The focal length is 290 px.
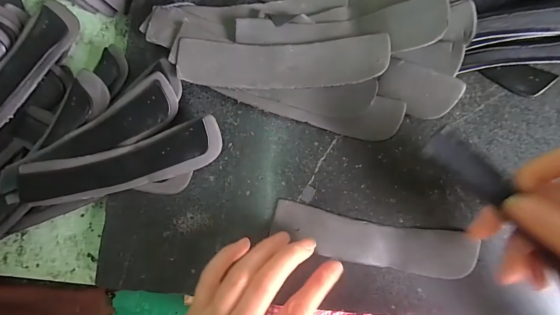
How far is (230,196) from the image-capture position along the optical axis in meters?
0.252

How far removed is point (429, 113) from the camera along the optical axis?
0.243 meters

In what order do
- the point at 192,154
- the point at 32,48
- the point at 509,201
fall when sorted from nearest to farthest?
the point at 509,201 < the point at 192,154 < the point at 32,48

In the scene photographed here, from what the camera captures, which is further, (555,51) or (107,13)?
(107,13)

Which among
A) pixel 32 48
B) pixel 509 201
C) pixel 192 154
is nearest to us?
pixel 509 201

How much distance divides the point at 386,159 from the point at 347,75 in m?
0.080

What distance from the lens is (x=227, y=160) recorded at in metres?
0.256

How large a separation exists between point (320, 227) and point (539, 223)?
14.1 centimetres

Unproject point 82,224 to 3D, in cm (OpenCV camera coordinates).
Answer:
(-18.9, 6.4, 27.8)

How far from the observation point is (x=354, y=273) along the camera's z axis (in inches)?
9.61

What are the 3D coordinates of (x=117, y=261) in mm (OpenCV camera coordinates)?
(-140, 89, 249)

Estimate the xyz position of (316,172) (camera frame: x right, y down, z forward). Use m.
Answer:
(0.032, 0.013, 0.252)

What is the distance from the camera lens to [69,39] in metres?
0.285

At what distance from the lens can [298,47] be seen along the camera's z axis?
0.240 m

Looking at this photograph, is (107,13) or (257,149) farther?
(107,13)

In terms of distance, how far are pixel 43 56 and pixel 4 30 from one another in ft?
0.151

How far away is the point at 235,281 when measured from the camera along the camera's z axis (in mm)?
199

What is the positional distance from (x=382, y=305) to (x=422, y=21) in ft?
0.762

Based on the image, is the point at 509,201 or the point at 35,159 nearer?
the point at 509,201

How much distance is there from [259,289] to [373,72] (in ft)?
0.597

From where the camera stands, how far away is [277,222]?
0.246m

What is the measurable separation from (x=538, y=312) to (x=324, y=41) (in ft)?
0.927

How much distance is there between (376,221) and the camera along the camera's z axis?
0.809 feet
